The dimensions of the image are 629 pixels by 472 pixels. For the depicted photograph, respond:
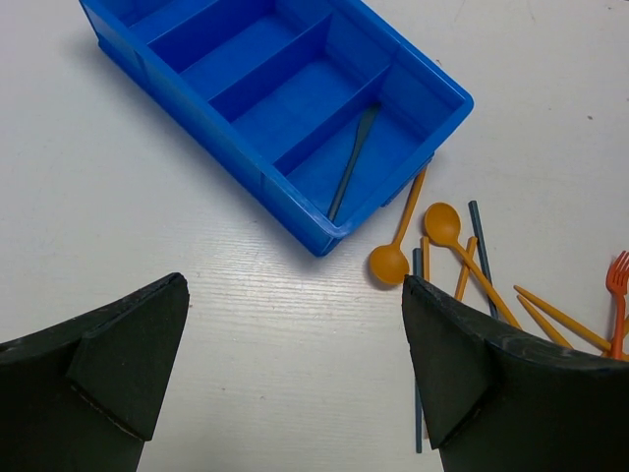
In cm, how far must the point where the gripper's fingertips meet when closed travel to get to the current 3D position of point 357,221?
16.5

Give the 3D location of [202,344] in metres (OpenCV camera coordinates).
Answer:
(-0.092, 0.093, 0.341)

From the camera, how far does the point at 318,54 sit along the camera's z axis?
43.7 centimetres

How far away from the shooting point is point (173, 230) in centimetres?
36.7

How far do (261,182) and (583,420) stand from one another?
1.003ft

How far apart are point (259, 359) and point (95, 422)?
0.27 m

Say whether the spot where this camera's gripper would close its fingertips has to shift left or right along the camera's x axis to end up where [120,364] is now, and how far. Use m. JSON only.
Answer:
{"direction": "left", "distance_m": 0.042}

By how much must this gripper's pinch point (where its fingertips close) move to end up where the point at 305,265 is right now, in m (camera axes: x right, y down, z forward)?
(0.004, 0.008, 0.225)

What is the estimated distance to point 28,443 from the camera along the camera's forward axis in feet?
0.23

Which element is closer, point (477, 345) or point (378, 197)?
point (477, 345)

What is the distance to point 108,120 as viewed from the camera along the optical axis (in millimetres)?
391

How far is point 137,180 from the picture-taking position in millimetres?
377

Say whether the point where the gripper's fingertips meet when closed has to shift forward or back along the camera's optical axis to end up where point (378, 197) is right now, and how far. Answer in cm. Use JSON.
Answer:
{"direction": "forward", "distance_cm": 16.5}

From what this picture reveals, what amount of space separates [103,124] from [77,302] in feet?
0.59

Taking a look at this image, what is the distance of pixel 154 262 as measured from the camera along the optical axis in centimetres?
35.6

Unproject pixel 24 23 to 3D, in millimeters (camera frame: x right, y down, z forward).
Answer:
(-303, -232, 409)

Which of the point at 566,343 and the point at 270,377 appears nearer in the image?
the point at 270,377

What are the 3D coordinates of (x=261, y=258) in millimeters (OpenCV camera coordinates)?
(-43, 18, 371)

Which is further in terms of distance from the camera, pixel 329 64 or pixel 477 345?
pixel 329 64

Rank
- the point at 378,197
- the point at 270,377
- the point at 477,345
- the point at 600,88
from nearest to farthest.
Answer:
the point at 477,345
the point at 378,197
the point at 270,377
the point at 600,88

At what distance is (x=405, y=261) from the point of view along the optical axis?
37.9 centimetres

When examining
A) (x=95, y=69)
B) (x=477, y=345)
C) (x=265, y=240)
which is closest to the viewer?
(x=477, y=345)

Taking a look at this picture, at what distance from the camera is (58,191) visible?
0.36m

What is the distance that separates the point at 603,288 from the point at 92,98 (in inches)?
22.74

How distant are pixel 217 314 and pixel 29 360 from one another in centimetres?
28.9

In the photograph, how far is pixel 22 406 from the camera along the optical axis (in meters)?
0.07

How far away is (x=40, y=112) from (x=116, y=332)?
39.3 centimetres
